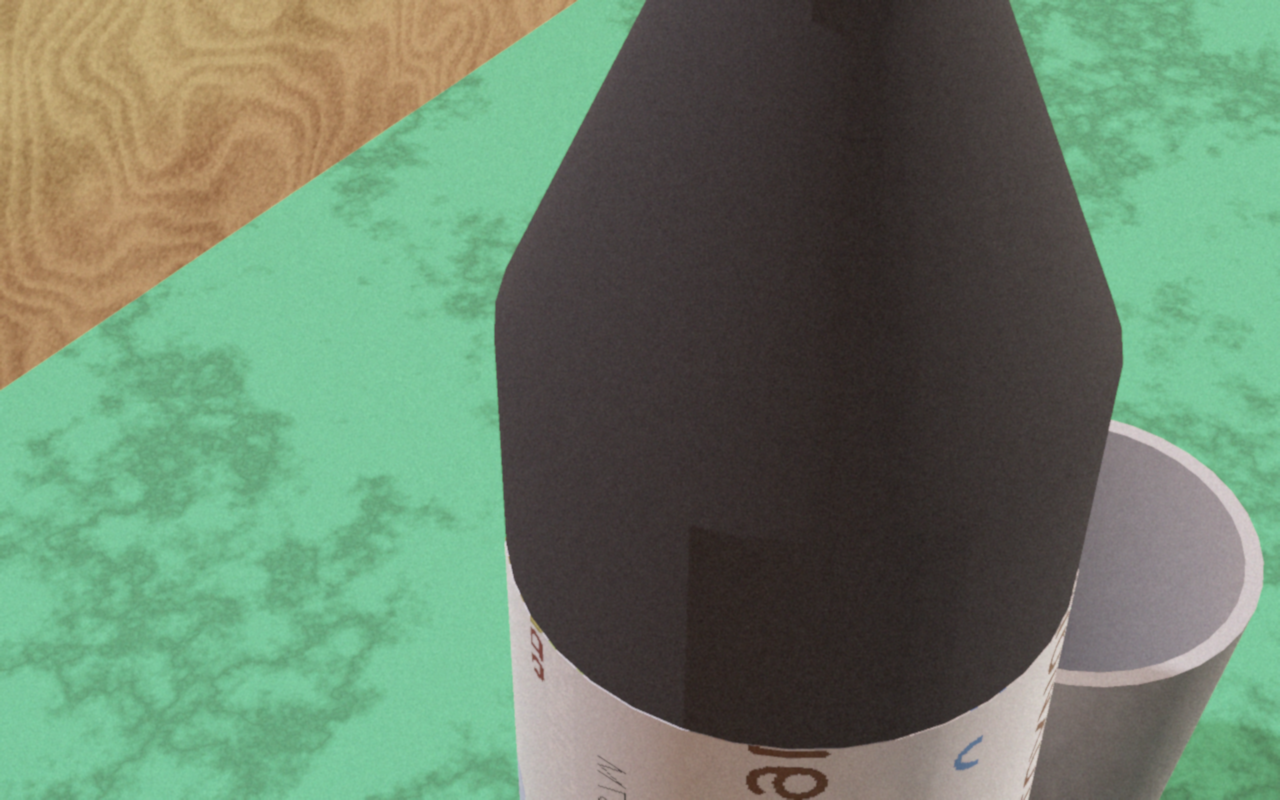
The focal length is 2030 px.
is point [1037, 618] more distant from the lens than point [1090, 676]
A. No
B. Yes
=> A. No
how far is point [868, 637] from point [1090, 676] in real life
A. 3.5 cm
B. 6.3 cm
C. 11.2 cm
=> C. 11.2 cm
How far off is point [747, 589] from whoever took this picture?
A. 39.3 cm
B. 22.5 cm
=> B. 22.5 cm
What's the range from the camera to point [650, 35]?
A. 21.5 cm
B. 10.4 cm
C. 15.0 cm
D. 7.2 cm
=> A. 21.5 cm
I need the actual distance from point [747, 589] to point [650, 35], not the on-screen one.
A. 3.7 cm
B. 6.1 cm
=> B. 6.1 cm
